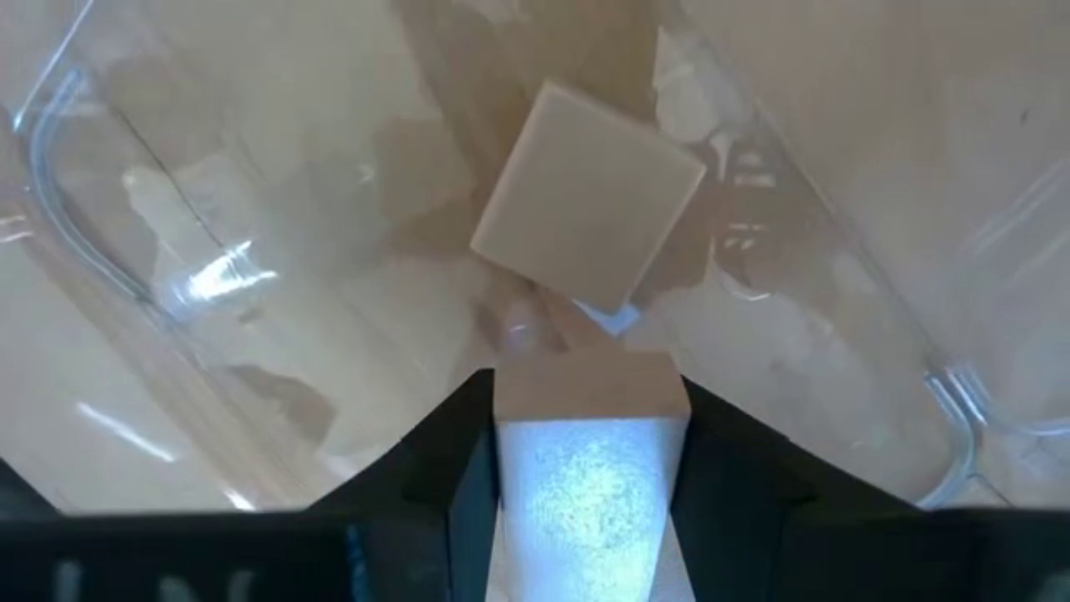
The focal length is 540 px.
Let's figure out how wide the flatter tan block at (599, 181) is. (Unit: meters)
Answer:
approx. 0.034m
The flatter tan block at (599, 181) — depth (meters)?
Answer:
approx. 0.104m
